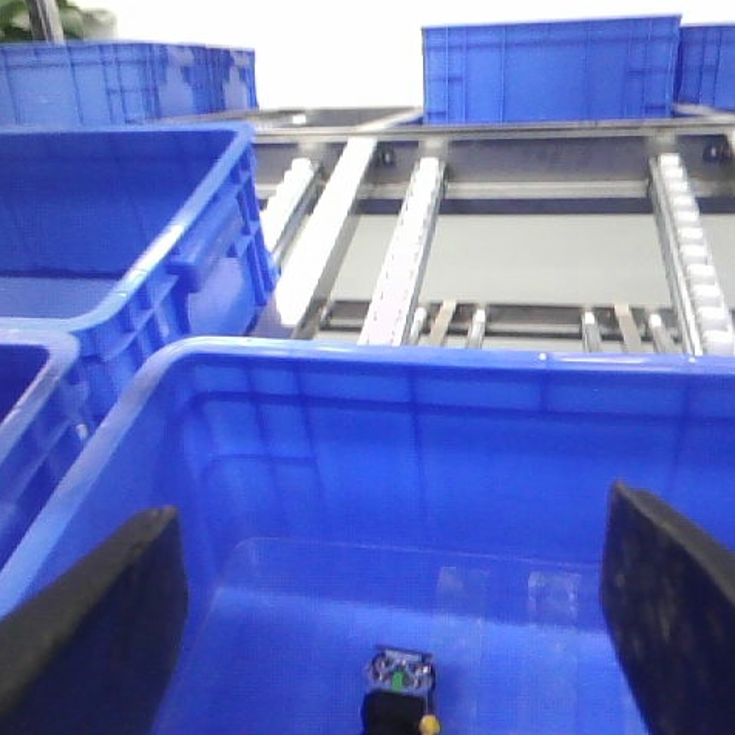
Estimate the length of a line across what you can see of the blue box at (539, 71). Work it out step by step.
Actual size ≈ 41.1 cm
Edge pixels: (425, 76), (674, 66)
Apparent size = √((674 - 425)² + (76 - 66)²) = 249 px
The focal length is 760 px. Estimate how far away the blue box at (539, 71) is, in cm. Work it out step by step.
Distance from the camera = focal length × actual size / apparent size = 760 × 41.1 / 249 = 125.4 cm
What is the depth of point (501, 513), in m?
0.459
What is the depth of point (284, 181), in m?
1.005
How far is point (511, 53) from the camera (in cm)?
130.2
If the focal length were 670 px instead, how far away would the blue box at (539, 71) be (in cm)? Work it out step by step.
Distance from the camera = focal length × actual size / apparent size = 670 × 41.1 / 249 = 110.6 cm
